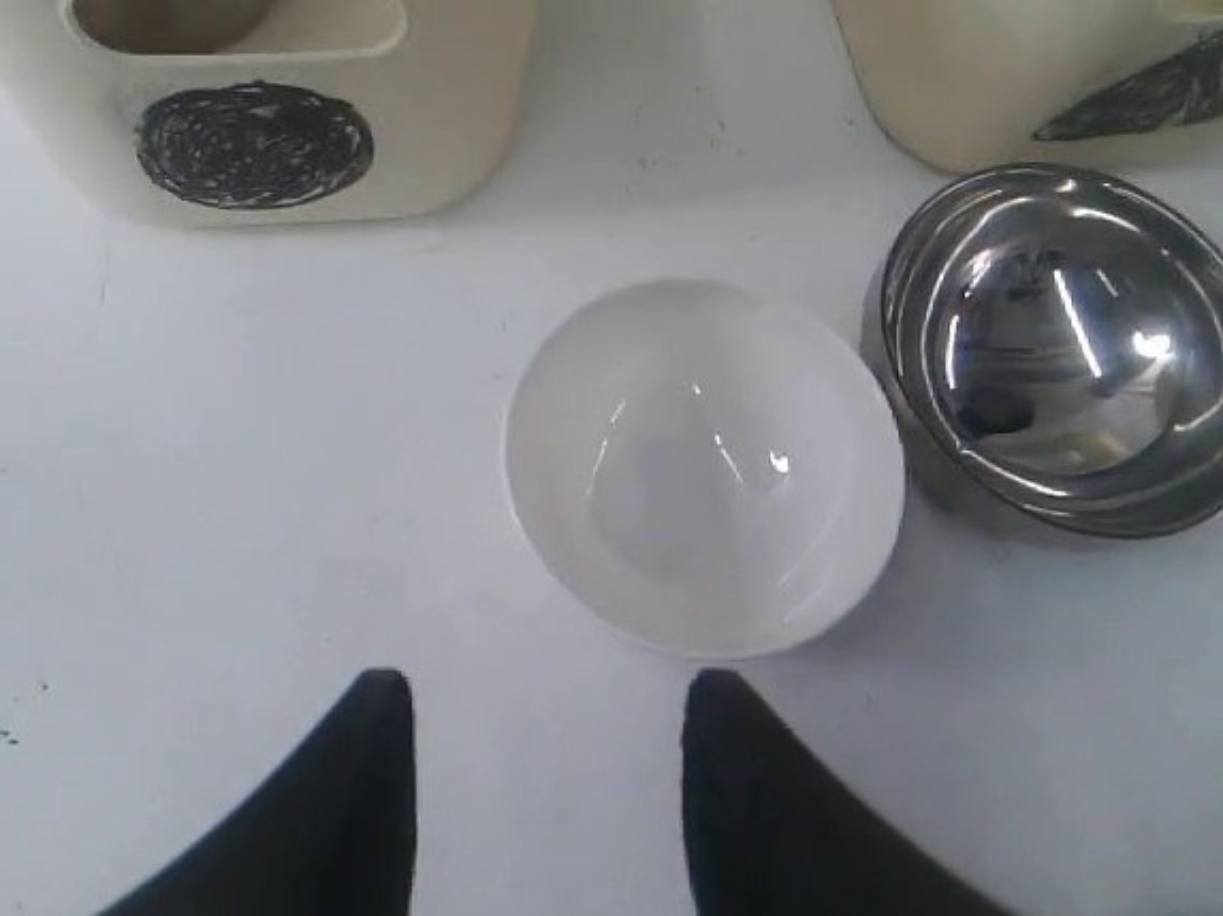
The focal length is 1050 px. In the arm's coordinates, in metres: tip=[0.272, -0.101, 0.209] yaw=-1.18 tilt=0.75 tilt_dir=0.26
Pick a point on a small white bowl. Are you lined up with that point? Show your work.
Small white bowl: at (705, 472)
Going straight down, the gripper lands at: (458, 833)
Error right in the picture ≈ 0.076 m
Error up in the picture ≈ 0.110 m
Picture right, in the arm's axes = (cos(yaw), sin(yaw)) = (cos(-1.18), sin(-1.18)) = (0.381, -0.925)
Picture up, in the arm's axes = (-sin(yaw), cos(yaw)) = (0.925, 0.381)
Move = error right · picture right + error up · picture up = 0.076 · (0.381, -0.925) + 0.110 · (0.925, 0.381) = (0.131, -0.028) m
Goal = tip + move = (0.272, -0.101) + (0.131, -0.028) = (0.403, -0.129) m
Length of the move = √(0.131² + (-0.028)²) = 0.134 m
Lined up (within 0.02 m)? 0.134 ≥ 0.02, so no
